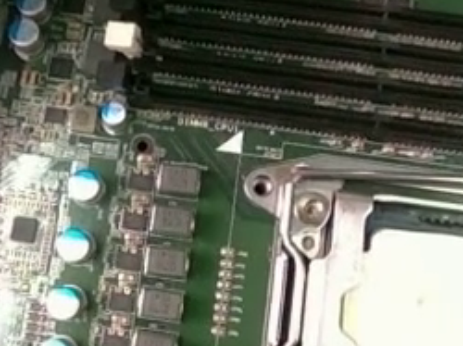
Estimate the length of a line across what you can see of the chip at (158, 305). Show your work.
Physical size ≈ 1.1 cm
Opposite edges: (137, 305), (184, 305)
Size in pixels = 184 − 137 = 47 px
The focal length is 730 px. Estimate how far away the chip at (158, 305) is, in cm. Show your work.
Distance from the camera = focal length × physical size ÷ size in pixels = 730 × 1.1 ÷ 47 = 17.1 cm
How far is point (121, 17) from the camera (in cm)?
18.8
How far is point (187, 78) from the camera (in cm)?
19.6
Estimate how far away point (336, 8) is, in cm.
20.0
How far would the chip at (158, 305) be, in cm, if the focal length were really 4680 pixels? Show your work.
Distance from the camera = focal length × physical size ÷ size in pixels = 4680 × 1.1 ÷ 47 = 109.5 cm
